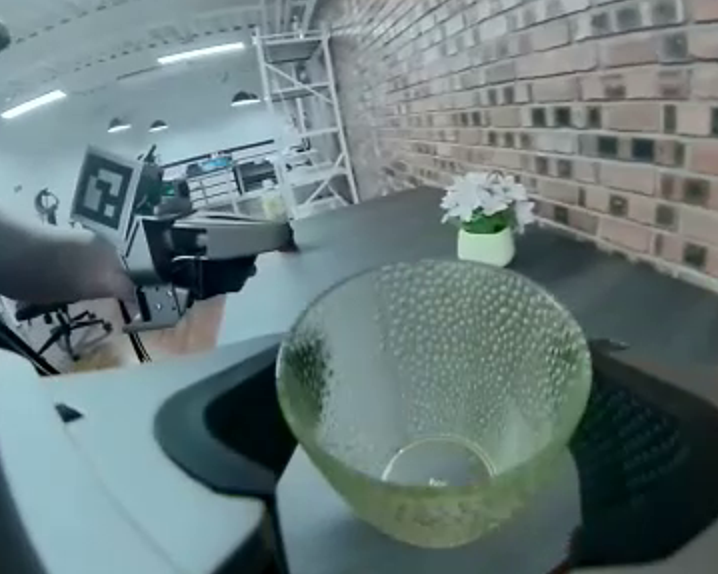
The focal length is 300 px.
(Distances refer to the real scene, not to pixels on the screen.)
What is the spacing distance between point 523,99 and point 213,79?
5.007 meters

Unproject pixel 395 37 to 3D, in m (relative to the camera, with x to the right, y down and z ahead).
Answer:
(0.109, -1.083, 1.023)

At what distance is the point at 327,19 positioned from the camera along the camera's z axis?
1987 mm

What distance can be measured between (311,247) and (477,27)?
820 millimetres

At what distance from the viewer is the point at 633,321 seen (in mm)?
368

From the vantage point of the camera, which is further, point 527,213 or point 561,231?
point 561,231

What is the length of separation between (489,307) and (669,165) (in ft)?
1.812

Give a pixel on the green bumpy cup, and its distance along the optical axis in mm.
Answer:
[437, 355], 100 mm

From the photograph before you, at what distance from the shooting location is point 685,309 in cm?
33.1

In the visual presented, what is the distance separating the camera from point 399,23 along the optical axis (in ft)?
3.090

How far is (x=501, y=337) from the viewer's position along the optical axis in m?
0.090

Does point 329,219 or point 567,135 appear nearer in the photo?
point 567,135

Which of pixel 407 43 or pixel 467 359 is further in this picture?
pixel 407 43

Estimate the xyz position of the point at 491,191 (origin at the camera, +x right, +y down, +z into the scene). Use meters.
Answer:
(0.258, -0.181, 0.533)

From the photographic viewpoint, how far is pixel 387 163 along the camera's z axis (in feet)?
5.673

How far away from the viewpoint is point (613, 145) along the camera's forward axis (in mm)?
396

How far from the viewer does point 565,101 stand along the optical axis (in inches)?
17.65

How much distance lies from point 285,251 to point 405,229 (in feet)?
1.244
